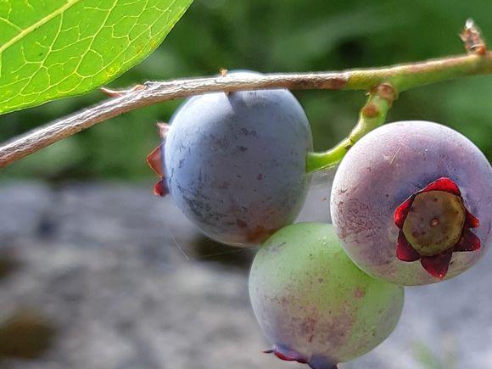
In camera coordinates, the unripe green blueberry at (319,299) has a depth of 11 cm.
The spot at pixel (209,108) sits 12 cm from the camera.
The depth at the purple blueberry at (235,162) is 12 cm.
The distance from the camera to the blueberry calyx at (434,226) comes out to 11 cm.
The spot at pixel (252,152) lies at a distance from the blueberry calyx at (434,226) of about 2 cm.
A straight line from the spot at pixel (209,108) to the spot at pixel (286,325) would be 2 cm long.
The estimated depth of the spot at pixel (252,152) from the camera is 12 cm.
